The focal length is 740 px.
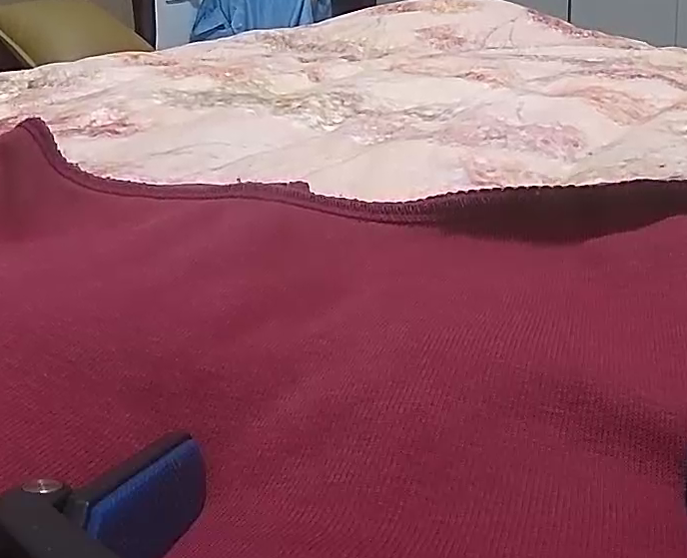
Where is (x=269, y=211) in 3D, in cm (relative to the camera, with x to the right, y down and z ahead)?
(-3.0, -2.7, 29.4)

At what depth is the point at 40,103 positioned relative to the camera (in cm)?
78.3

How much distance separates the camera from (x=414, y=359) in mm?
181

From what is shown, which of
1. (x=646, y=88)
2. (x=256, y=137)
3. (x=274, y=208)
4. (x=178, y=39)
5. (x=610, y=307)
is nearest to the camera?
(x=610, y=307)

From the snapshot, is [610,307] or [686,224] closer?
[610,307]

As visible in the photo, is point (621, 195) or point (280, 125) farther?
point (280, 125)

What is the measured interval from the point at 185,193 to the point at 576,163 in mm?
255

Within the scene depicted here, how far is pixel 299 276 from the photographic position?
0.240 m

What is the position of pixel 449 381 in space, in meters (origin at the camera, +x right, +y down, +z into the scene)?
(0.024, 0.024, 0.170)

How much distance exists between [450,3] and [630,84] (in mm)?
875

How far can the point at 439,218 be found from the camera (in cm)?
27.3

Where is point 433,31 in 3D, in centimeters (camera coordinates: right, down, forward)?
(18.2, -52.1, 150.7)

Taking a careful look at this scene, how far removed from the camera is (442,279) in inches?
9.04

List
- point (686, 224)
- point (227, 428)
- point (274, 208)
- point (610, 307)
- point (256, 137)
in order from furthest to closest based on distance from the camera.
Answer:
point (256, 137) → point (274, 208) → point (686, 224) → point (610, 307) → point (227, 428)

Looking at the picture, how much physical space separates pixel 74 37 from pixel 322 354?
70.49 inches

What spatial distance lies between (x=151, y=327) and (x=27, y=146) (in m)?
0.163

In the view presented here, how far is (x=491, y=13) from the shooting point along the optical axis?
159.5cm

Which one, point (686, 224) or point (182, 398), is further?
point (686, 224)

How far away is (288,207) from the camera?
0.978 ft

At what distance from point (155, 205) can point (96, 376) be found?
0.139m

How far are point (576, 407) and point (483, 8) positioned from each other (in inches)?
63.39

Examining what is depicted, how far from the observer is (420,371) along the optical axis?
17.6cm

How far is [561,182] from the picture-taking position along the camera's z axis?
42.0cm
